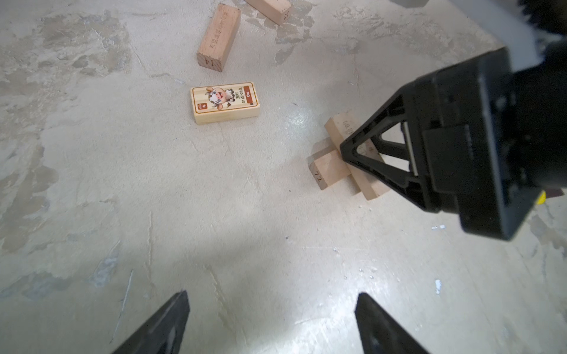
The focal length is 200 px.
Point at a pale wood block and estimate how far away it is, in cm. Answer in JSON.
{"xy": [217, 41], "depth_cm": 20.4}
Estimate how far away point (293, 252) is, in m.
0.164
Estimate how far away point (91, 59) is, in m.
0.191
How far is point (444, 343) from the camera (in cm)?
16.1
